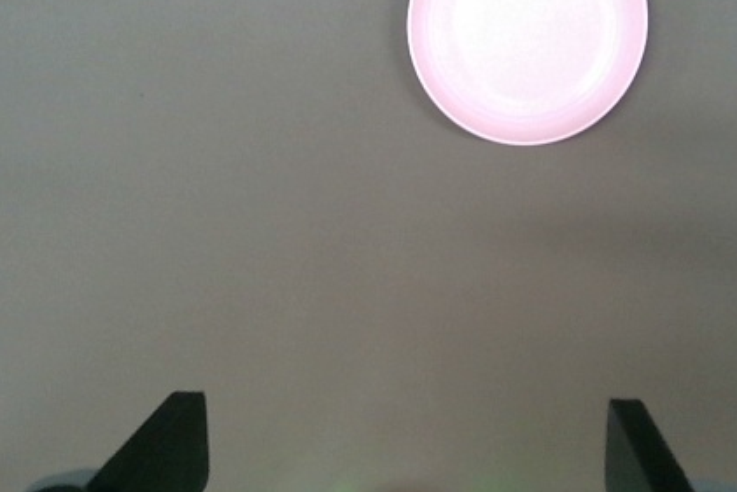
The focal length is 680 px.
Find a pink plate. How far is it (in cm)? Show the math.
Position in the image: (527, 21)
Opposite edges: (407, 23), (646, 23)
Size in pixels = 646 − 407 = 239 px
Actual size ≈ 19.7 cm
Distance = focal length × actual size ÷ size in pixels = 680 × 19.7 ÷ 239 = 56.1 cm
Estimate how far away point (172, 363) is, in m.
0.678
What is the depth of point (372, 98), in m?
0.604
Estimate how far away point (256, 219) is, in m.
0.638
